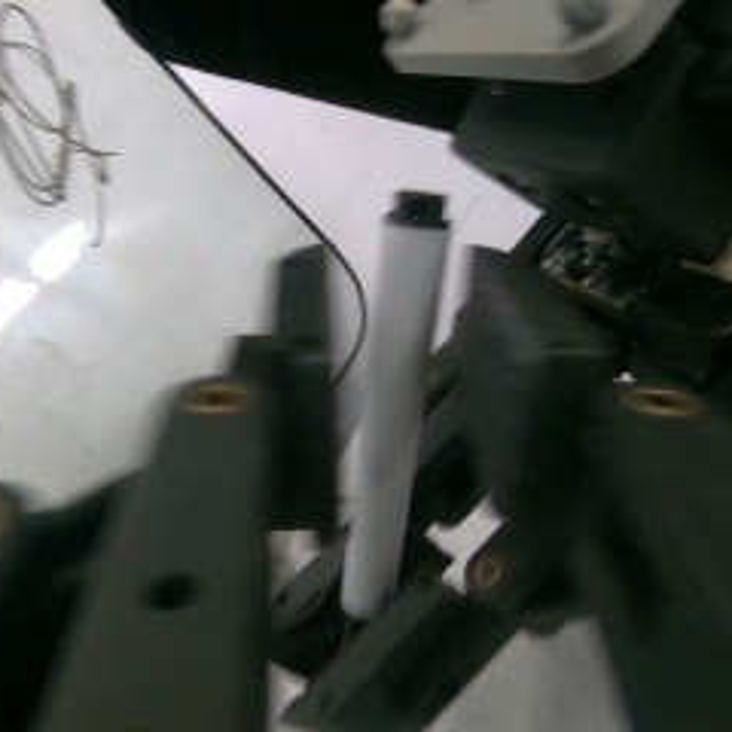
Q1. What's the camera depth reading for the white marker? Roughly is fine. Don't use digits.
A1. four inches

